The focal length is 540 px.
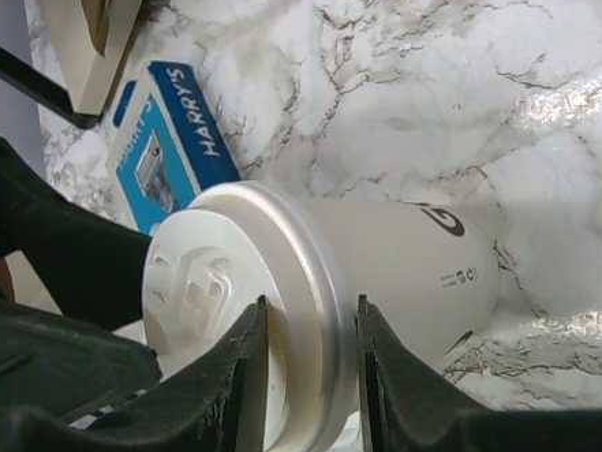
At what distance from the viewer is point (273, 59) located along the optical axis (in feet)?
1.04

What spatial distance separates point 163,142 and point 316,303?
26.7cm

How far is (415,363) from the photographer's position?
98 millimetres

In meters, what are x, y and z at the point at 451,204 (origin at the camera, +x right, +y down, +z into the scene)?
(0.066, -0.010, 0.233)

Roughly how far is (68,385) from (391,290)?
98 mm

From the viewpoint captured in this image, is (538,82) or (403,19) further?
(403,19)

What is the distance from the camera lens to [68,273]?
24.4 cm

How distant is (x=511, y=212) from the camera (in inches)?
8.30

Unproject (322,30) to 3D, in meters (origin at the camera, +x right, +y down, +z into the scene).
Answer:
(0.012, -0.102, 0.284)

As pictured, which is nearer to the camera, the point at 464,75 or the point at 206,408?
the point at 206,408

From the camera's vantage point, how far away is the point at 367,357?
0.11 metres

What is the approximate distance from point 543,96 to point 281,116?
0.523 ft

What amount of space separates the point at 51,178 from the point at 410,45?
56.2 cm

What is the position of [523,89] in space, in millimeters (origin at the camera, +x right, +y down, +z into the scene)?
(86, -53, 202)

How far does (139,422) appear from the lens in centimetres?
7.4

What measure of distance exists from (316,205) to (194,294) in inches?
1.82

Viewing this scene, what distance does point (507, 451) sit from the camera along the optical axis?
32 millimetres

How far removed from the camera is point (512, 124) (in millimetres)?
207

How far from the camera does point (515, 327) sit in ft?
0.70

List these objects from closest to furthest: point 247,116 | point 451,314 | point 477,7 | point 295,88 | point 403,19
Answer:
1. point 451,314
2. point 477,7
3. point 403,19
4. point 295,88
5. point 247,116

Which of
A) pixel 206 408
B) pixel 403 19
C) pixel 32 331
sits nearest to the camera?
pixel 206 408

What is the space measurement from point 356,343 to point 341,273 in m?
0.02

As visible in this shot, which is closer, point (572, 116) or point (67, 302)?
point (572, 116)
